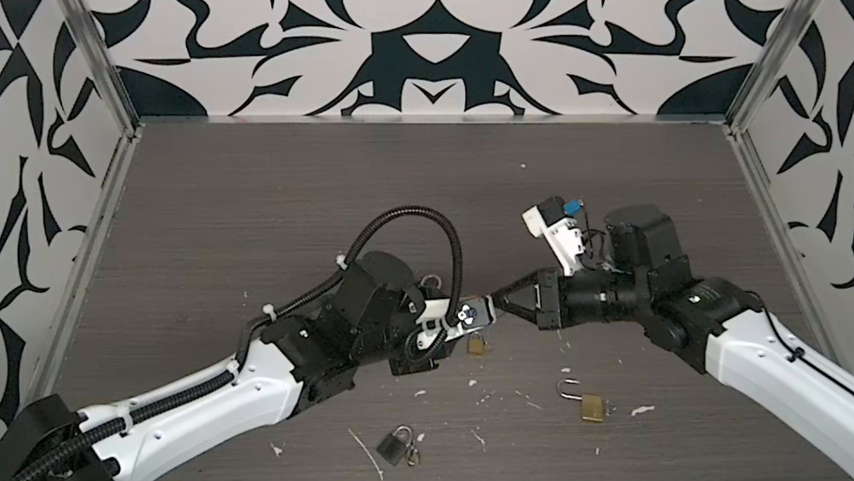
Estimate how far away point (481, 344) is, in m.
0.950
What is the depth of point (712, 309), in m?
0.590
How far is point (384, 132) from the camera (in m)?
1.256
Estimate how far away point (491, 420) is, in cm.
88.2
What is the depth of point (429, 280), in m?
1.018
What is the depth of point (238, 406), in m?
0.526
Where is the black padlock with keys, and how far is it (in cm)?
(399, 447), 85.0 cm
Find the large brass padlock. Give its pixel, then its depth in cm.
(592, 406), 88.2 cm
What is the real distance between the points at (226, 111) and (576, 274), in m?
0.826
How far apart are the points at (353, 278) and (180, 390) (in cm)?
18.4
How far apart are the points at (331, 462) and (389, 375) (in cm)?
14.1
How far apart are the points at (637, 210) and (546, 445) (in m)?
0.382
